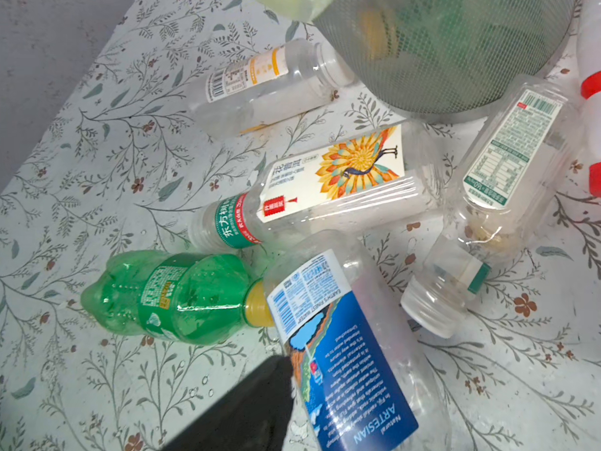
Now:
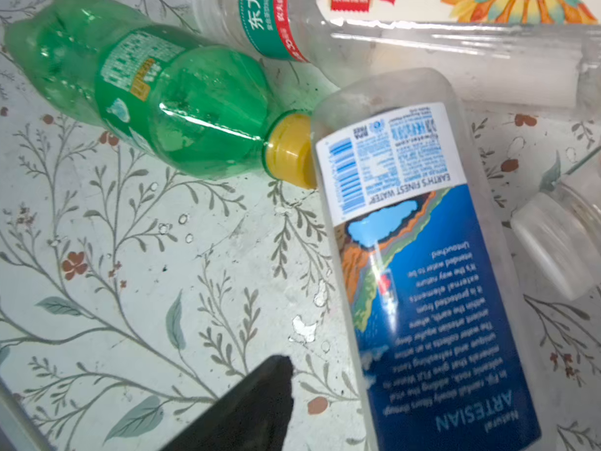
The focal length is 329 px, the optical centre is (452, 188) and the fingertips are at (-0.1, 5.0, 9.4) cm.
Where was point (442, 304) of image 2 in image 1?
[346, 366]
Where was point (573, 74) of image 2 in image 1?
[404, 202]
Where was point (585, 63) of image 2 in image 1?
[406, 195]
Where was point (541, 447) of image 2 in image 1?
[420, 433]
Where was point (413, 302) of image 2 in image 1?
[330, 371]
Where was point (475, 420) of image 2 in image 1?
[375, 429]
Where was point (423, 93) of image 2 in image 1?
[320, 247]
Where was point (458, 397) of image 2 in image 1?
[363, 418]
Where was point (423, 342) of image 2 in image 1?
[339, 393]
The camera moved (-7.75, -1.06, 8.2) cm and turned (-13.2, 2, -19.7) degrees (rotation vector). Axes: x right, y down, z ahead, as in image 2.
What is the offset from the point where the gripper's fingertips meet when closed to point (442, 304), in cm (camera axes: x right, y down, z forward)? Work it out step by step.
Match in image 1: (346, 366)
Lens distortion: small
Corrected for the turn = (346, 366) rotated by (13.2, -2, 19.7) degrees = (304, 237)
Parallax in x = 304 - 442 = -138 px
Pixels from centre = 304 - 452 = -148 px
Depth = (focal length · move right - pixels from centre · move ahead) / parallax = (329 · (-7.75) - (-148) · 8.2) / (-138) = (-2549.75 - (-1213.6)) / (-138) = -1336.15 / (-138) = 9.7 cm
Right of the camera ≈ -0.3 cm
Down from the camera ≈ 3.2 cm
Offset = (right, down, depth) - fingertips = (-0.3, 3.2, 9.7) - (-0.1, 5.0, 9.4) = (-0.2, -1.8, 0.3) cm
Between the fingers? maybe
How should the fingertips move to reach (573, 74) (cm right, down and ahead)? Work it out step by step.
Match in image 1: (404, 202)
Lens distortion: small
Corrected for the turn = (404, 202) rotated by (13.2, -2, 19.7) degrees = (402, 107)
Parallax in x = 402 - 573 = -171 px
Pixels from centre = 402 - 452 = -50 px
Depth = (focal length · move right - pixels from centre · move ahead) / parallax = (329 · (-7.75) - (-50) · 8.2) / (-171) = (-2549.75 - (-410)) / (-171) = -2139.75 / (-171) = 12.5 cm
Right of the camera ≈ 4.6 cm
Down from the camera ≈ -4.1 cm
Offset = (right, down, depth) - fingertips = (4.6, -4.1, 12.5) - (-0.1, 5.0, 9.4) = (4.7, -9.1, 3.1) cm
Between the fingers? no
